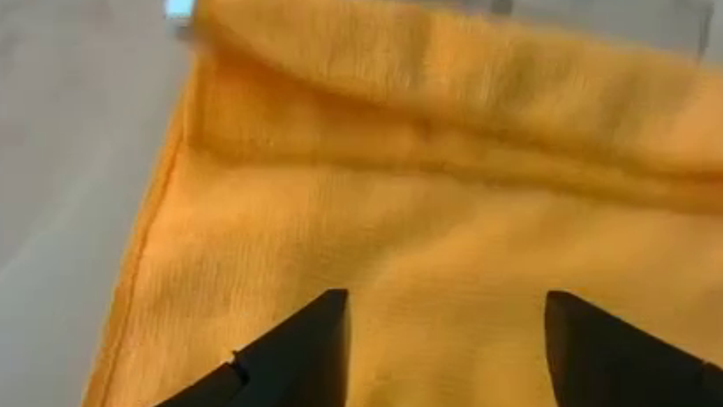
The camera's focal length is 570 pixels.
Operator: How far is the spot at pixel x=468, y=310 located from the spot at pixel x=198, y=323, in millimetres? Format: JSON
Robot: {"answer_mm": 69}
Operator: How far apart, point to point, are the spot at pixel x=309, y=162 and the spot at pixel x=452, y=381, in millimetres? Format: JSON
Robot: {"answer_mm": 71}
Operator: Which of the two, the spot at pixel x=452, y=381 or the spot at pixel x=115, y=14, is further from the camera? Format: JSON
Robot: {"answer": "spot at pixel x=115, y=14"}
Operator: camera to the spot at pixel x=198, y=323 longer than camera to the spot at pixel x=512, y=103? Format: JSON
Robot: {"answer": false}
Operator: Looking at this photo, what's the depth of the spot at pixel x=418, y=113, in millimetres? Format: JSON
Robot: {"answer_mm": 169}
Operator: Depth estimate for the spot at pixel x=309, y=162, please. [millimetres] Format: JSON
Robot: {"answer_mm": 163}
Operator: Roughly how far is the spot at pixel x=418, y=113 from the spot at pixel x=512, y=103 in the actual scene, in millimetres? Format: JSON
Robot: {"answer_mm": 30}
